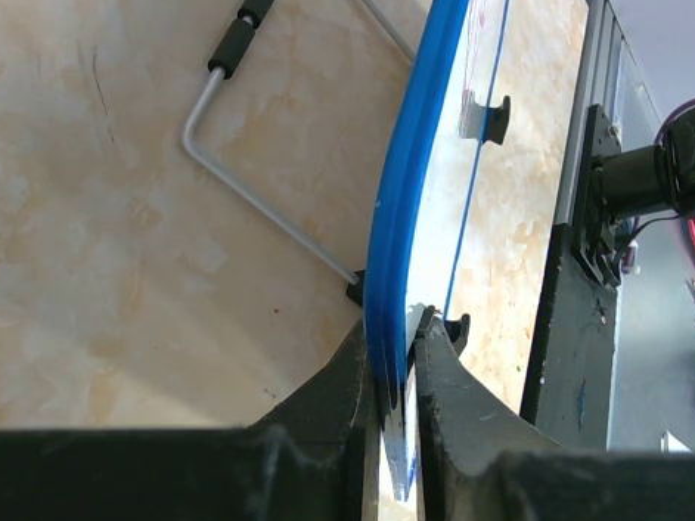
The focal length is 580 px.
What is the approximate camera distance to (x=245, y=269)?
0.232 m

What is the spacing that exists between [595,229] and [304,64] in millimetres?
335

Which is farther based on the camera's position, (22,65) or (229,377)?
(229,377)

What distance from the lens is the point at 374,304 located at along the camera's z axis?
3.91 inches

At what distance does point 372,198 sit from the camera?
296 mm

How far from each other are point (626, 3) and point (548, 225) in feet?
1.355

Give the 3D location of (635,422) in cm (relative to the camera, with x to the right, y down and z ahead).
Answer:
(27.4, 15.5, 52.6)

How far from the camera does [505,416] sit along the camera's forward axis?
0.294 ft

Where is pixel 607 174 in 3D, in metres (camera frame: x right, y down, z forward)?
(0.239, -0.079, 0.512)

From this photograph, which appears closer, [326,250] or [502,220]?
[326,250]

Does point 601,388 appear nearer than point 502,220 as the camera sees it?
No

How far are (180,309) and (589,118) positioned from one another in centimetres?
47.9

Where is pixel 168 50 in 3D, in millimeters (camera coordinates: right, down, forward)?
(-67, -79, 221)

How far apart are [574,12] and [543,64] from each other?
0.146 meters

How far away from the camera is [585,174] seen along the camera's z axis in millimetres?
508

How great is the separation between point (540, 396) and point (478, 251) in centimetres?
11.4

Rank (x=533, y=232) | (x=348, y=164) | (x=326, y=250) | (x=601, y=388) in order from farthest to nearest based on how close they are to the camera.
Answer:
(x=601, y=388)
(x=533, y=232)
(x=348, y=164)
(x=326, y=250)

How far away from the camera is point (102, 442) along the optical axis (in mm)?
36

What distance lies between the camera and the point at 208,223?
22.2cm

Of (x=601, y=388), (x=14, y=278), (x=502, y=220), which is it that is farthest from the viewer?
(x=601, y=388)

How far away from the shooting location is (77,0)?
19.8cm

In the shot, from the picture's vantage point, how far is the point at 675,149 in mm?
457

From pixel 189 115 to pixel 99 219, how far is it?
2.17 inches
